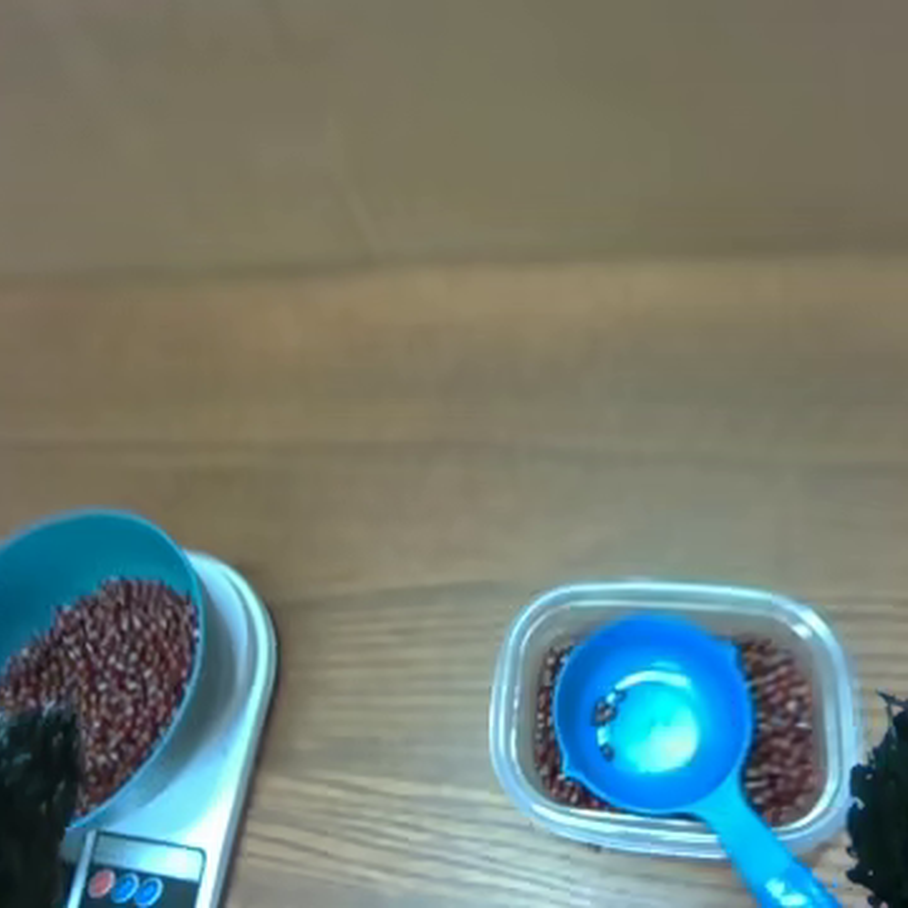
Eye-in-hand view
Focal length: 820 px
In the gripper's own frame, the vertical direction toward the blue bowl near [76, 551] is down.
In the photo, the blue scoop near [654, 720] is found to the right of the gripper.
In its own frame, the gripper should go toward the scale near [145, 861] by 180 millimeters left and 304 millimeters down.
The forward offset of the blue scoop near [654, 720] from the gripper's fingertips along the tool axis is 240 millimeters.
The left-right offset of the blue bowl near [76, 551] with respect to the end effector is 231 millimeters left.
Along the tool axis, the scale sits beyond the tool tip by 227 millimeters.
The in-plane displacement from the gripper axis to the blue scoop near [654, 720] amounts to 83 millimeters right and 217 millimeters down.
